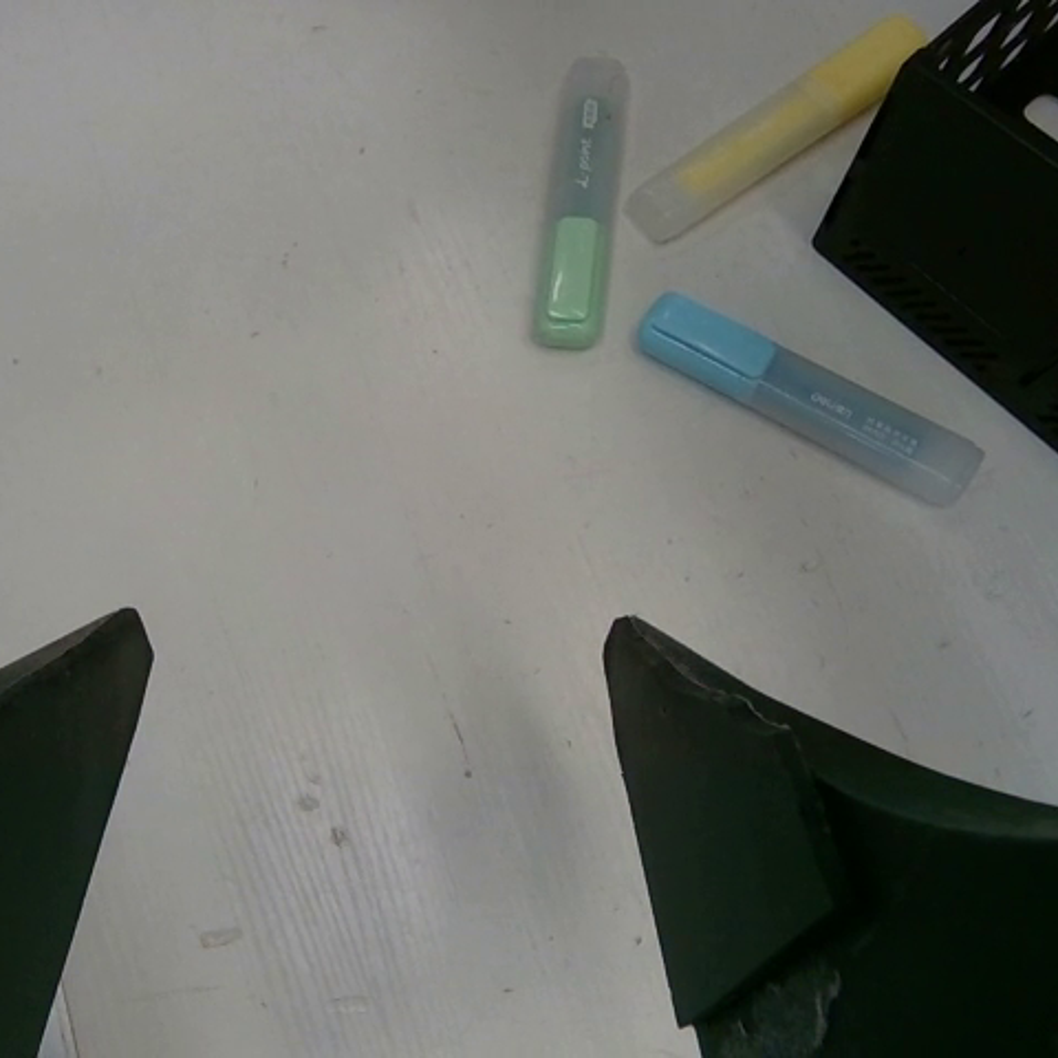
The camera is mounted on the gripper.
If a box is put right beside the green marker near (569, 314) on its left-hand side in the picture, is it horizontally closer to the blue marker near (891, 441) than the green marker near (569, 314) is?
no
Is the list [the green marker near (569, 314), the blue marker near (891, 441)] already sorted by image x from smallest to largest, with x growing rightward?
yes
